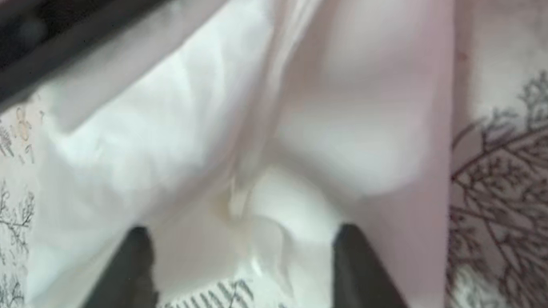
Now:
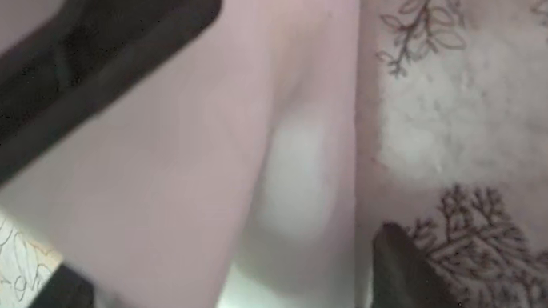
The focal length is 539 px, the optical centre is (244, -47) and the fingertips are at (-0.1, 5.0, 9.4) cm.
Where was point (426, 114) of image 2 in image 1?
out of view
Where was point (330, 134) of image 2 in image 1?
[406, 23]
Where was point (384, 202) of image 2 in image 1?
[461, 92]
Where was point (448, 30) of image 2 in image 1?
out of view
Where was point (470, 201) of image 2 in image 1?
out of view
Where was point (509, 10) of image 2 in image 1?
out of view
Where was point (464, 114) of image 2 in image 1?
out of view
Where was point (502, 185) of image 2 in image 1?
out of view
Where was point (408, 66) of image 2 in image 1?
out of view
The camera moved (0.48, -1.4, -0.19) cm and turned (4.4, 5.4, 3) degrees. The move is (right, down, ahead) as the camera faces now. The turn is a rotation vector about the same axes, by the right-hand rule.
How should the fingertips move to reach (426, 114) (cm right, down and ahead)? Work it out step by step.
In image 1: out of view, so can't triangulate
Depth by eye ~ 9.1 cm
Right of the camera = (x - centre x) * depth / focal length = (426 - 244) * 9.1 / 539 = 3.1 cm
Down from the camera = (y - centre y) * depth / focal length = (114 - (-47)) * 9.1 / 539 = 2.7 cm
From the fingertips = (right, down, depth) - fingertips = (3.1, 2.7, 9.1) - (-0.1, 5.0, 9.4) = (3.2, -2.3, -0.3) cm
Would the fingertips close on that exact spot? no
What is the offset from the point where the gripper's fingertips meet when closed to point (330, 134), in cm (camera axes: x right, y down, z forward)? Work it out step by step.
In image 1: (406, 23)
Lens distortion: small, but non-square pixels can throw off triangulation
Depth by eye ~ 9.7 cm
Right of the camera ~ 1.5 cm
Down from the camera ~ 3.0 cm
From the fingertips = (right, down, depth) - fingertips = (1.5, 3.0, 9.7) - (-0.1, 5.0, 9.4) = (1.6, -2.0, 0.3) cm
Would the fingertips close on that exact spot? maybe
